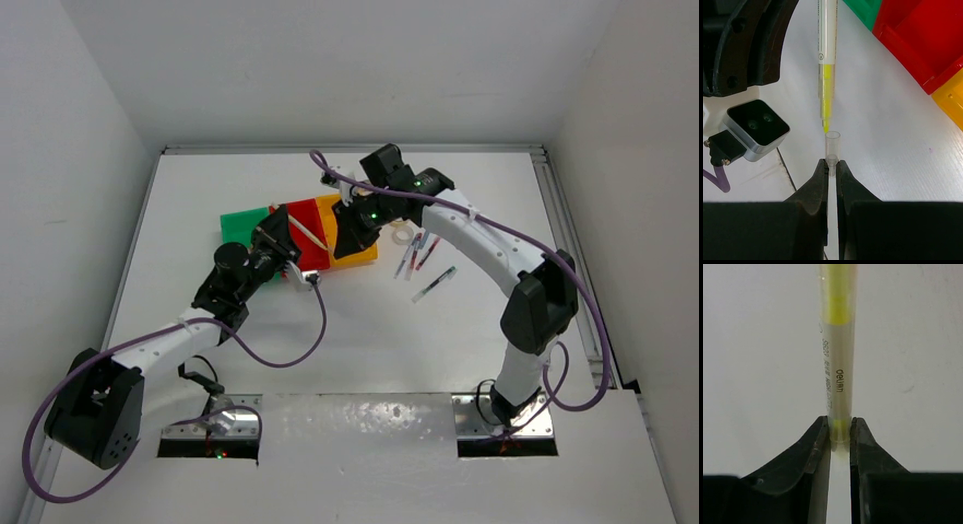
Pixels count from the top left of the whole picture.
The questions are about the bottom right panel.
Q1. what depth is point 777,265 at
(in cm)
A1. The estimated depth of point 777,265 from the camera is 54.7 cm.

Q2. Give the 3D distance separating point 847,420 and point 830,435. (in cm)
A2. The distance separating point 847,420 and point 830,435 is roughly 1.2 cm.

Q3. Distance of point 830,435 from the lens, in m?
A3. The depth of point 830,435 is 0.133 m.

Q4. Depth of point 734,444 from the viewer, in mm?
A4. Point 734,444 sits 652 mm from the camera.

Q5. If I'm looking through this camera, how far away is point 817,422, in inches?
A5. The camera is separated from point 817,422 by 5.3 in.

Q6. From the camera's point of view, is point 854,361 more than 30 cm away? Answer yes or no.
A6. Yes.

